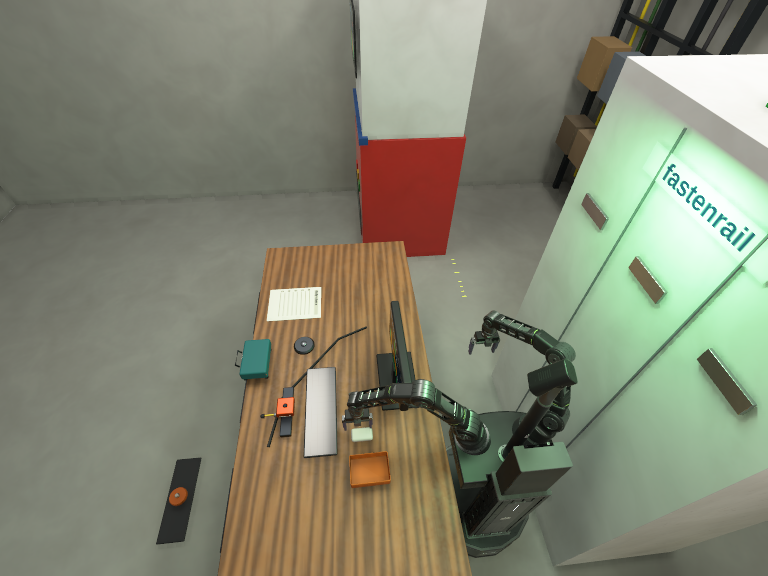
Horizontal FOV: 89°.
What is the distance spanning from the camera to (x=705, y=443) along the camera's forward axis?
1.19 meters

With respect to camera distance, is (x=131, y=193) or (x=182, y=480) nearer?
(x=182, y=480)

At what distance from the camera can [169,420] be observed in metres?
2.78

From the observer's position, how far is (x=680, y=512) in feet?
4.45

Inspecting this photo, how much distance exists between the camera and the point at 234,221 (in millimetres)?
4317

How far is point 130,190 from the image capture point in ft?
14.64

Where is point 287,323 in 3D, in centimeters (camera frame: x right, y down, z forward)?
(-58.8, 21.6, 238.2)

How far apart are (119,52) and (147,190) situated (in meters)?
1.45

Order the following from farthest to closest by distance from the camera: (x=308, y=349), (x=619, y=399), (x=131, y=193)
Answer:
(x=131, y=193) → (x=308, y=349) → (x=619, y=399)

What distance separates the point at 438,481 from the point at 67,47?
14.873 feet

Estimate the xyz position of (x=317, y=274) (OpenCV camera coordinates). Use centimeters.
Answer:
(-45.4, -9.2, 266.8)

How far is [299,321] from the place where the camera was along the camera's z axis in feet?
7.85

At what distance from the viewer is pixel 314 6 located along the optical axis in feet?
11.06

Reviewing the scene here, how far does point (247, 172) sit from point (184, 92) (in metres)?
0.96

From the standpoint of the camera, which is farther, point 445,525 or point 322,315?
point 322,315

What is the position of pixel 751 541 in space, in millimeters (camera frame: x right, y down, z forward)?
(2197, 1516, 2339)

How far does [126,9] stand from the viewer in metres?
3.26

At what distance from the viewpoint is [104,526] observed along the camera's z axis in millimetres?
2334

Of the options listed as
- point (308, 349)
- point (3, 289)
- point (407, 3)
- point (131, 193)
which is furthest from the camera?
point (131, 193)

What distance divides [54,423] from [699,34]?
538.8 cm

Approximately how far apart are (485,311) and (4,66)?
4792 mm

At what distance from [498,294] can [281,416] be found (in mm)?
2403

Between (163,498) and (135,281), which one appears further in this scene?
(135,281)
